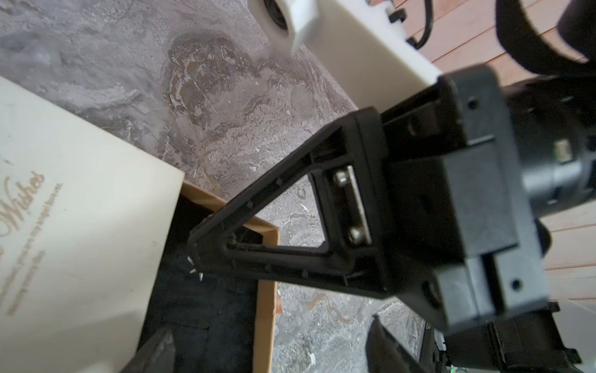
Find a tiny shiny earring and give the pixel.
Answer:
(194, 269)

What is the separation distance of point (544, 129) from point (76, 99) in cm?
19.8

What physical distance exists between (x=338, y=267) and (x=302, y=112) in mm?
234

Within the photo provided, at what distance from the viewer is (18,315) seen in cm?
6.7

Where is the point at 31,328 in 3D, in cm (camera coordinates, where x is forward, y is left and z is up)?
(6.8, 7.8, -3.9)

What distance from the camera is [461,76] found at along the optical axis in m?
0.069

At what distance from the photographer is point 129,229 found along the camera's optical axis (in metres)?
0.096

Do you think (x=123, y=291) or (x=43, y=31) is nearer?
(x=123, y=291)

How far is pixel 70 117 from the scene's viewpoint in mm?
91

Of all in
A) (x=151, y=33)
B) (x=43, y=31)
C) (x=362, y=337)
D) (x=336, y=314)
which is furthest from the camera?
(x=362, y=337)

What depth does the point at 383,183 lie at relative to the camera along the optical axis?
9.0 centimetres

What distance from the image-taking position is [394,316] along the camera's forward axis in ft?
1.100

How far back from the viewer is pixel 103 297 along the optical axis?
8.4 cm

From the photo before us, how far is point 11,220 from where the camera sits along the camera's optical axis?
7.1 cm

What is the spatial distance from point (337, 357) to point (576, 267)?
634mm

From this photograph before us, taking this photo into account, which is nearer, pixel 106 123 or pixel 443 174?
pixel 443 174

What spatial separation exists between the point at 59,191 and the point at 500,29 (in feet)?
0.541

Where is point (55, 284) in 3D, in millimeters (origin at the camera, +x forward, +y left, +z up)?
(75, 77, -29)
